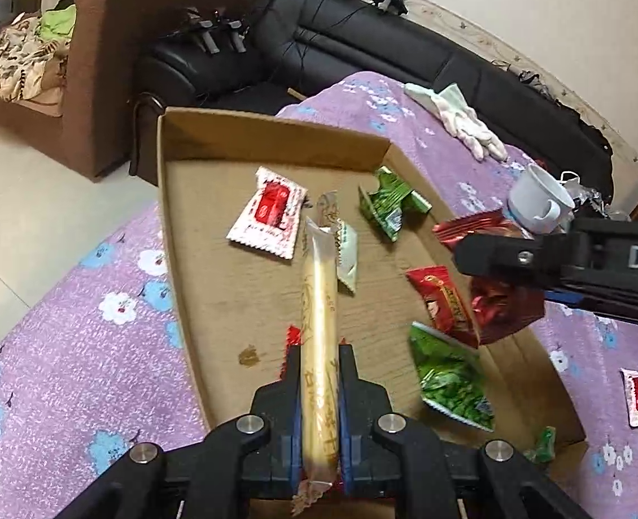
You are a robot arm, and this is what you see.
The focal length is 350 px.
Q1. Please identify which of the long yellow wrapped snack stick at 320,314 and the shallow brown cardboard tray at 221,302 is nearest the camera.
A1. The long yellow wrapped snack stick

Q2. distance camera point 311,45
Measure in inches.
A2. 50.5 inches

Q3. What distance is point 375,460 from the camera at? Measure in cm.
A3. 6.9 centimeters

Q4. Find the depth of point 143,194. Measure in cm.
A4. 124.2 centimeters

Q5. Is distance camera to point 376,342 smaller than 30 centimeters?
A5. Yes

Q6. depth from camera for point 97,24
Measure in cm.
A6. 71.7 centimeters

